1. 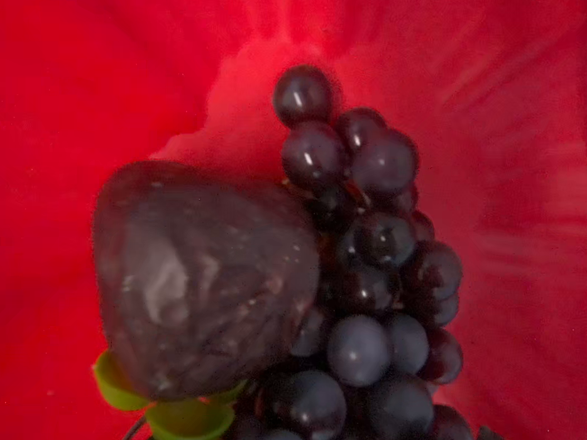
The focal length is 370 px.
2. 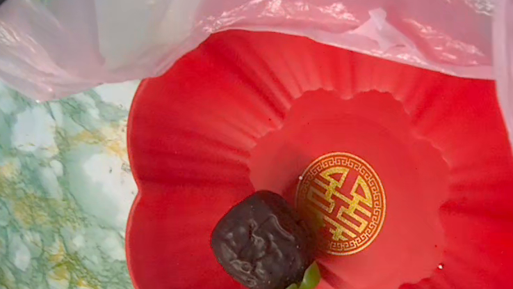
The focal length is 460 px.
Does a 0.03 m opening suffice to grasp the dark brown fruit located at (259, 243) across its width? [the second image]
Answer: No.
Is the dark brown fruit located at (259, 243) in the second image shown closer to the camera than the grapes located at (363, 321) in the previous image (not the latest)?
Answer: No.
